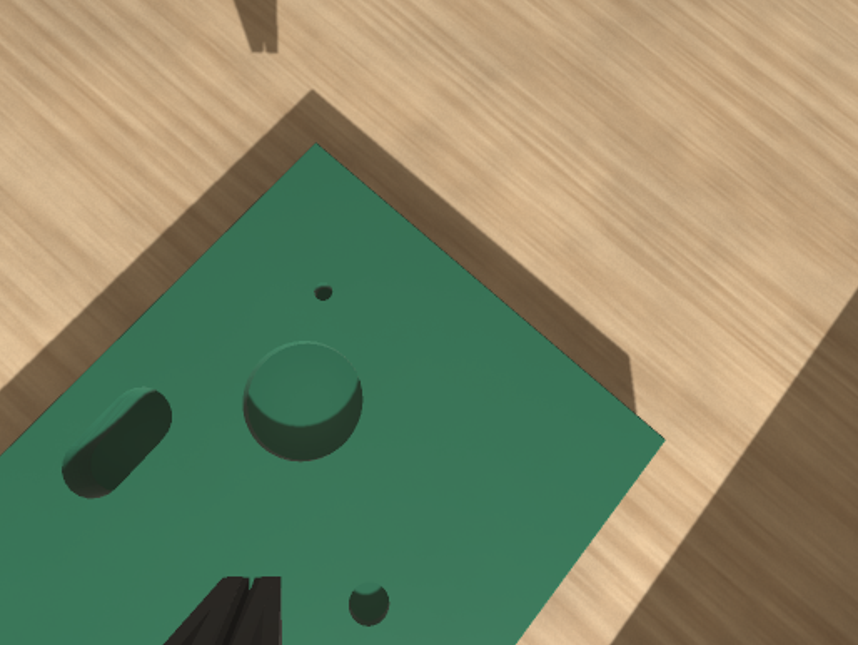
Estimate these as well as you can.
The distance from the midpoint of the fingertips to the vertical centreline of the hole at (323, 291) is 2.9 inches.
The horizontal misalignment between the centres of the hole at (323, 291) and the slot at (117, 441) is 3.2 inches.
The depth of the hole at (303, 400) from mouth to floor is 0.3 inches.
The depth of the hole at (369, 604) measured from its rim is 0.2 inches.
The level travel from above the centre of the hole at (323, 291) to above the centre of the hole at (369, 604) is 4.0 inches.
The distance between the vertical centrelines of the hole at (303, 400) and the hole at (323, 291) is 1.5 inches.
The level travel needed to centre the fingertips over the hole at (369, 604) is 1.2 inches.
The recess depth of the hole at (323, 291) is 0.3 inches.
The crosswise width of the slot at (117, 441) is 0.8 inches.
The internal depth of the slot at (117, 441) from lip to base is 0.8 inches.
